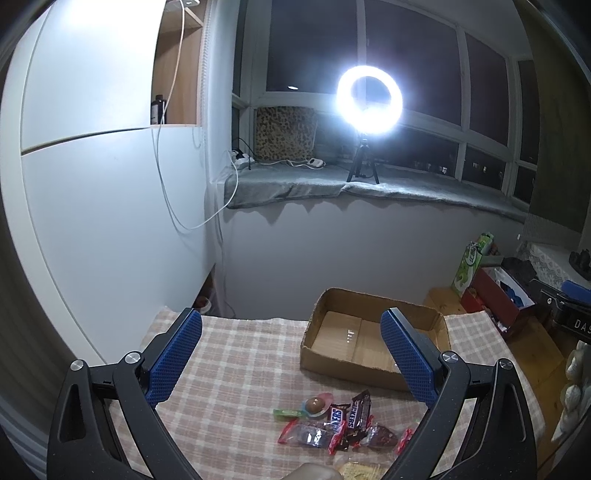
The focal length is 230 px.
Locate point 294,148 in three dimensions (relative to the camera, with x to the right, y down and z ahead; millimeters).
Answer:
(21, -593, 1307)

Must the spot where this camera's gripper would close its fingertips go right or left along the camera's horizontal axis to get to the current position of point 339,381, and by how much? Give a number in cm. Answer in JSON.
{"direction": "right", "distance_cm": 8.2}

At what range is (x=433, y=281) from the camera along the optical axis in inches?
35.95

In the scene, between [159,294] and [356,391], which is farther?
[159,294]

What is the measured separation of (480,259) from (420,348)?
40.16 inches

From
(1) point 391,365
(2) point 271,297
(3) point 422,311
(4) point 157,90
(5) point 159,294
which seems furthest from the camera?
(2) point 271,297

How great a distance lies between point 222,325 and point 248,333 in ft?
0.186

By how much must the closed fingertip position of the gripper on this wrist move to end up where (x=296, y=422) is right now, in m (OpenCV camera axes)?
(0.007, 0.224, 0.127)

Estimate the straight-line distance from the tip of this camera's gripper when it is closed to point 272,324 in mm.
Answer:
336

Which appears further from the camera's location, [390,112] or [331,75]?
[331,75]

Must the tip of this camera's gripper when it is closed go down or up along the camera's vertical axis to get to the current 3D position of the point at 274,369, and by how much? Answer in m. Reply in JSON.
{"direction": "down", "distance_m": 0.177}

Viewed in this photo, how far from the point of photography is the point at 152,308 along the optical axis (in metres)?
0.424

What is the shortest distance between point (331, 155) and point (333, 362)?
1.245 m

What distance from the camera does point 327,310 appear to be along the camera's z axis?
474 mm

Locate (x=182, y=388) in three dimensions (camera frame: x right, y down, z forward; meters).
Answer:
(-0.180, 0.238, 0.290)

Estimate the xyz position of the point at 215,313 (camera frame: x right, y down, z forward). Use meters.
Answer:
(-0.339, 0.307, 0.950)

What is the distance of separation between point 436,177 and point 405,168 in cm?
24.4

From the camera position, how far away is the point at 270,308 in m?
0.980

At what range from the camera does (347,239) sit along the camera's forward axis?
0.826 metres

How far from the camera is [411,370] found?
7.2 centimetres

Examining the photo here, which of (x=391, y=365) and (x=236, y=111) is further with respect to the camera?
(x=236, y=111)

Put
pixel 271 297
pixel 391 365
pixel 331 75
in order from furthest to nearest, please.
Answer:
pixel 331 75 → pixel 271 297 → pixel 391 365

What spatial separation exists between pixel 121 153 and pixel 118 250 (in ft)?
0.562

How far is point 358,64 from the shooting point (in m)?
1.092

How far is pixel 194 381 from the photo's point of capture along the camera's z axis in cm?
30.8

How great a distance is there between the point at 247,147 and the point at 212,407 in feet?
4.500

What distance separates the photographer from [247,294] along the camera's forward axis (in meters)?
0.953
